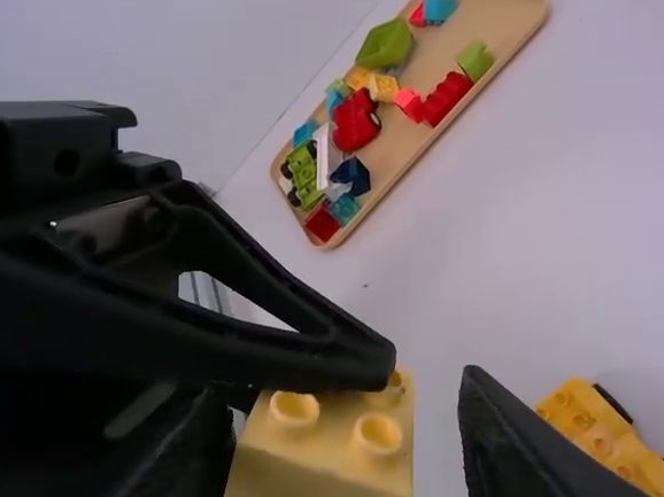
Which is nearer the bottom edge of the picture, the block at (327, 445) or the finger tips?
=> the block at (327, 445)
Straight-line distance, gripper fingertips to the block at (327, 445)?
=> 1.4 cm
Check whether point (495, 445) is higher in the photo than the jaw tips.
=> no
